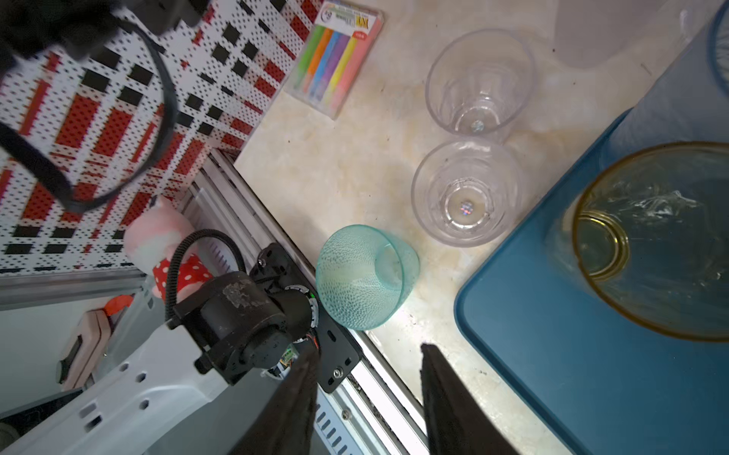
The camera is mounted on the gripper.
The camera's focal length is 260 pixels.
What left/right and up/down correction puts the tray seen at (x=626, y=389) dead ahead of the jaws?
A) left 22.4 centimetres, down 13.1 centimetres B) right 22.4 centimetres, down 13.1 centimetres C) right 22.4 centimetres, up 13.1 centimetres D) left 22.4 centimetres, up 13.1 centimetres
Answer: B
